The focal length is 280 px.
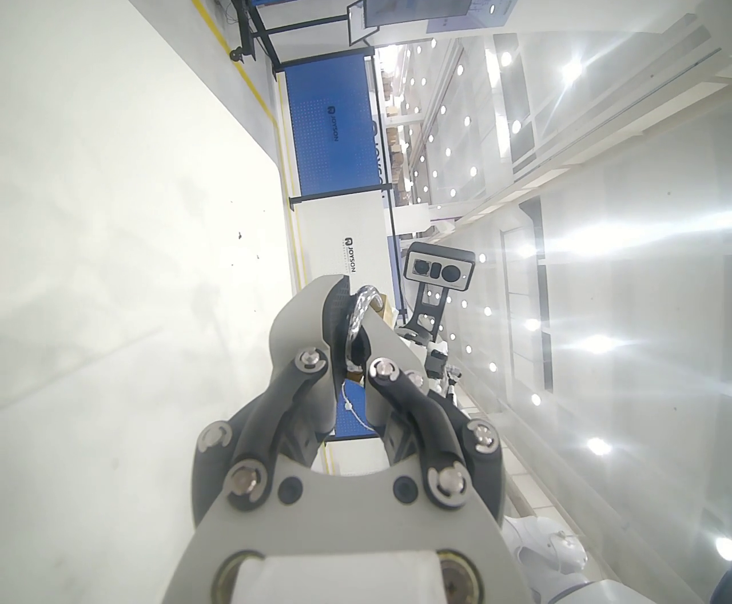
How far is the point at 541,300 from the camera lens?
13.197 ft

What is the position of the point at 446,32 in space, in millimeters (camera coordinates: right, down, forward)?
(962, -2847, 2702)

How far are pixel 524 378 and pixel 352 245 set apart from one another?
380.4 cm

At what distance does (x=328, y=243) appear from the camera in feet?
10.622

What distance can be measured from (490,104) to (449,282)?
5541mm

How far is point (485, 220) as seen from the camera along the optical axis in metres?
5.186

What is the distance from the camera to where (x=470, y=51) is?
14.631 ft

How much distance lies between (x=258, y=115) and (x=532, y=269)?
13.699 feet

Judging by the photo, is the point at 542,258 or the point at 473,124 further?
the point at 473,124

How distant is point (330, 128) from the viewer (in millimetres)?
3067

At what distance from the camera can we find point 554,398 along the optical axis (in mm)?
3961

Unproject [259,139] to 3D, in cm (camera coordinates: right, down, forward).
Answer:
(-88.8, -149.9, 247.5)

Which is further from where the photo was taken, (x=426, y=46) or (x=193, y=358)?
(x=426, y=46)

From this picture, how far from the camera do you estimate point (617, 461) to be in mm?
2986

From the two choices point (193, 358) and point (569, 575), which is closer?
point (193, 358)

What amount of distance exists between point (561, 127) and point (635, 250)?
5.751ft

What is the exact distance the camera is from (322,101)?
3.041m

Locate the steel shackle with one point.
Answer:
(358,322)
